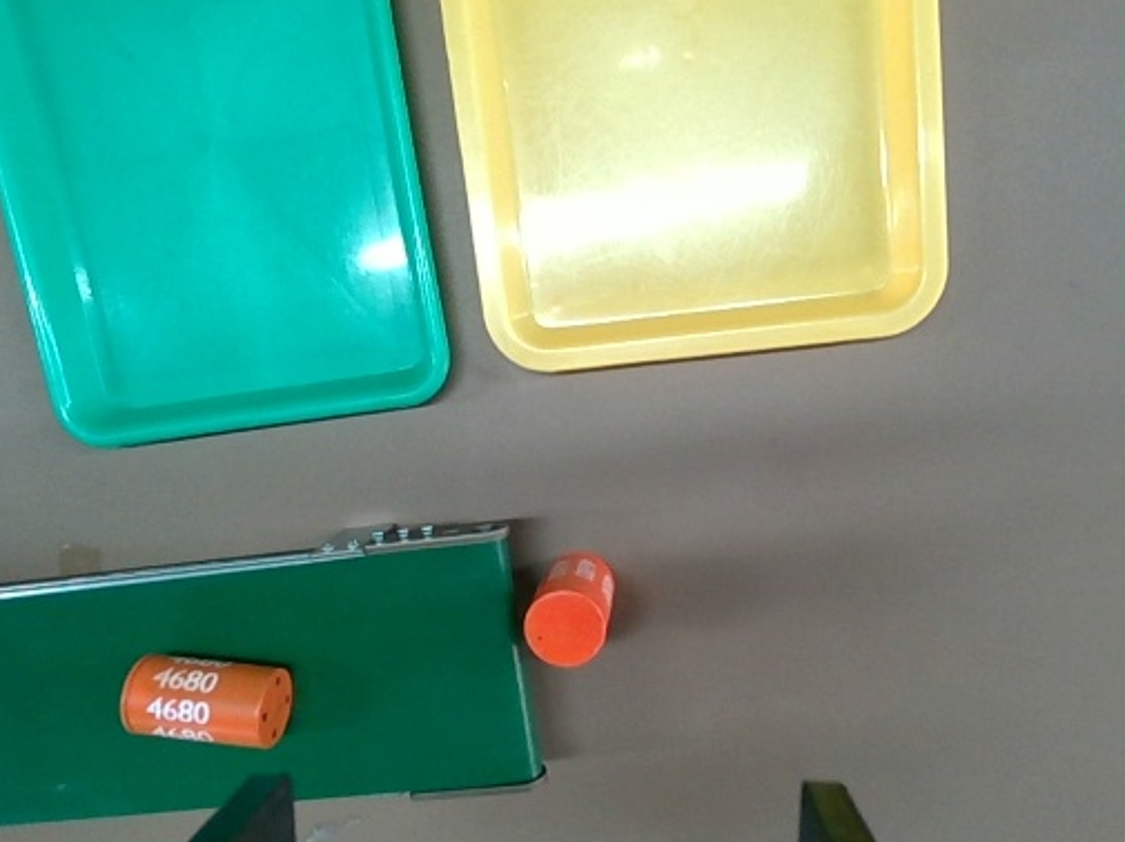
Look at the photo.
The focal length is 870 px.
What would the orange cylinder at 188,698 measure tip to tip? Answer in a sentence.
End to end, the orange cylinder at 188,698 spans about 0.096 metres.
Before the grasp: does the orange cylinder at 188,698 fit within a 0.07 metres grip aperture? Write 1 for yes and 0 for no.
1
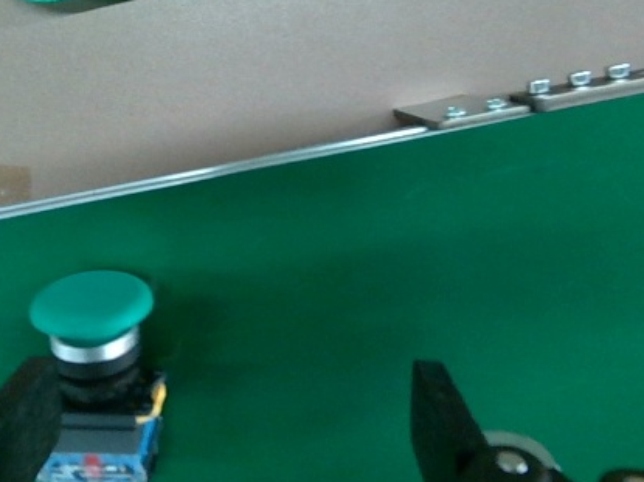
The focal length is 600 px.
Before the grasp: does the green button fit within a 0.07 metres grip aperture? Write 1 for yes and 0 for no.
1
